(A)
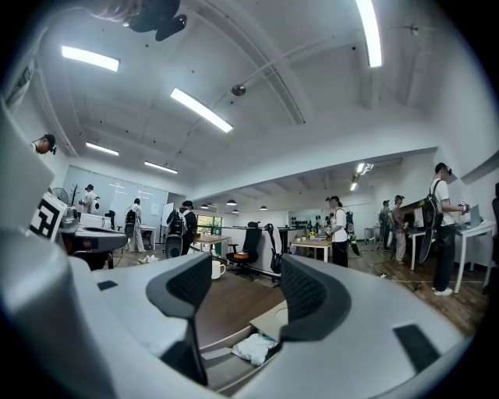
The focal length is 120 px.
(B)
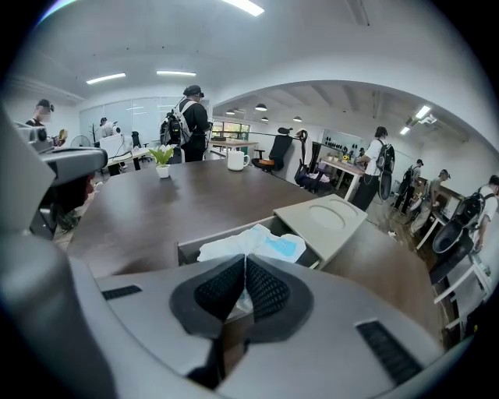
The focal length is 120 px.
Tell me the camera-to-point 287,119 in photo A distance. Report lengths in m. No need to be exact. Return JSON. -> {"estimate_m": 2.5}
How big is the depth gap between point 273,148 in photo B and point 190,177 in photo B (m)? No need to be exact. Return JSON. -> {"estimate_m": 1.8}
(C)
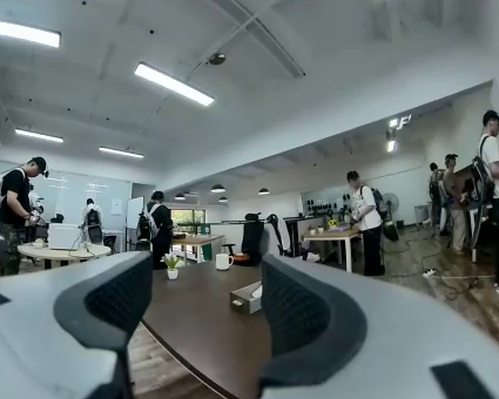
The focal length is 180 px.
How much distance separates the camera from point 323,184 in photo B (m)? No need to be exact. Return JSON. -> {"estimate_m": 1.6}
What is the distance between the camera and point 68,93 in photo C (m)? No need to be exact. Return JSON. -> {"estimate_m": 2.0}
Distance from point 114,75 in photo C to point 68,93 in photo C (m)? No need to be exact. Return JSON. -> {"estimate_m": 1.4}
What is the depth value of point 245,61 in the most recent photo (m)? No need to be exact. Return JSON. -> {"estimate_m": 2.4}
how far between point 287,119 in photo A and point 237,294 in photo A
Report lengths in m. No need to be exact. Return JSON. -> {"estimate_m": 3.3}
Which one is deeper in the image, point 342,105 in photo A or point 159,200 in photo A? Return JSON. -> {"estimate": "point 159,200 in photo A"}
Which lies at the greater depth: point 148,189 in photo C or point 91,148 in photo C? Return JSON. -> {"estimate": "point 148,189 in photo C"}
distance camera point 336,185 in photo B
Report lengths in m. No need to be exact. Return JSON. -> {"estimate_m": 2.7}
